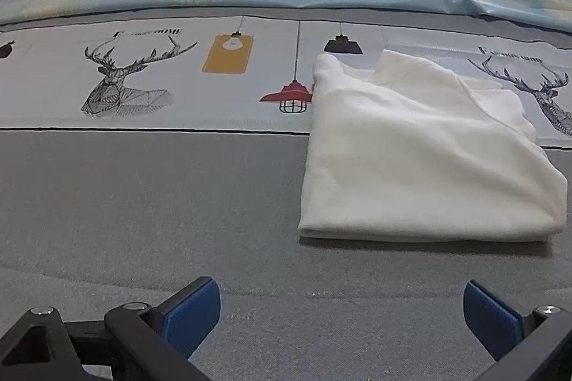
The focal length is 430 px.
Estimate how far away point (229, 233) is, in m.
0.352
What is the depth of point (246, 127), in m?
0.460
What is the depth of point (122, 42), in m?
0.591
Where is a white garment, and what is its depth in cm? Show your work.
Location: (418, 150)
Endpoints: (309, 142), (544, 152)
Size in pixels = √((544 - 309)² + (152 - 142)²) = 235 px
Physical size ≈ 22.2 cm
Depth = focal length × physical size / size in pixels = 430 × 22.2 / 235 = 40.6 cm
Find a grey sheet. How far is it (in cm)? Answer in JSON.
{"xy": [83, 223], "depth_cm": 33.7}
